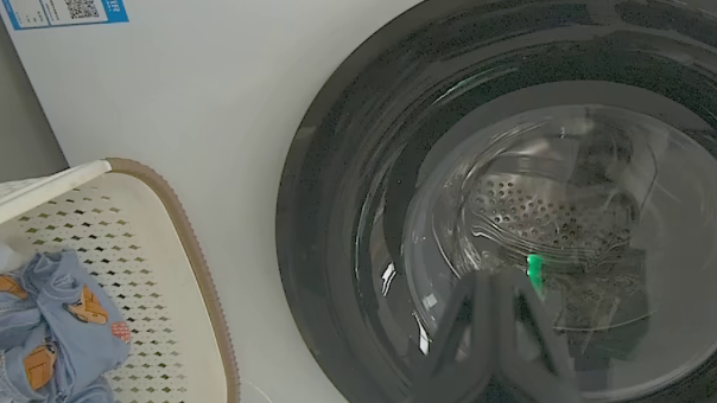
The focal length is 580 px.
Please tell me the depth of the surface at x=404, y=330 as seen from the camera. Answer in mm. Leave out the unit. 519
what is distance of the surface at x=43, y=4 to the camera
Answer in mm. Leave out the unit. 496
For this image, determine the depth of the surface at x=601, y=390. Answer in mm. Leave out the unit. 513
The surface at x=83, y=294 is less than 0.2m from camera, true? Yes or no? No.
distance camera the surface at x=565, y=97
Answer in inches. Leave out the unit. 15.6
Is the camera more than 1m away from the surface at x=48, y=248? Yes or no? No.
